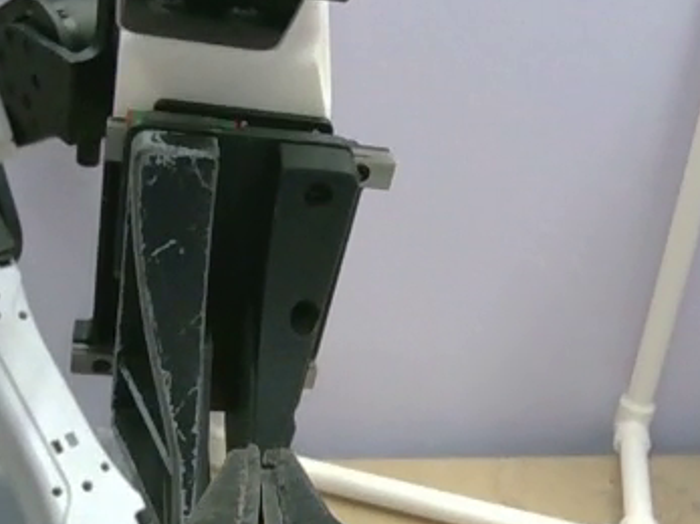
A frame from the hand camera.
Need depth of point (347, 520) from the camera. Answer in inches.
29.7in.

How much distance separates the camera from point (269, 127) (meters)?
0.241m.

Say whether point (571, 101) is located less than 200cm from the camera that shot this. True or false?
True.

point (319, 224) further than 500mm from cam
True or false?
False.

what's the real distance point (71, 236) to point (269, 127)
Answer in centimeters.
52.7cm.

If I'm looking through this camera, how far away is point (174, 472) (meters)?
0.232m.

